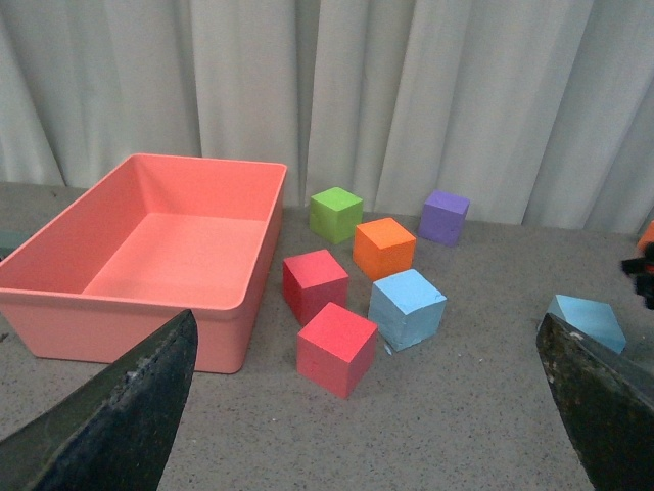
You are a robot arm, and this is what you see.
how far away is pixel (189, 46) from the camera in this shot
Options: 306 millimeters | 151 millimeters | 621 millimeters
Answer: 621 millimeters
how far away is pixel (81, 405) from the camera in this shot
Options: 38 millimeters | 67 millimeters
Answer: 67 millimeters
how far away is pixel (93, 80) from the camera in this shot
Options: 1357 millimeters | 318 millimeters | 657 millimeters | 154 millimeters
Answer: 657 millimeters
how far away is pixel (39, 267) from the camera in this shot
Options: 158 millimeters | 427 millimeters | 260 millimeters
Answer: 427 millimeters
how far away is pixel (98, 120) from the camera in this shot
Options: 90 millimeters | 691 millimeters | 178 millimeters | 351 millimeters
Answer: 691 millimeters
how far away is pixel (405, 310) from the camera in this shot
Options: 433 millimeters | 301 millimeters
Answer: 433 millimeters
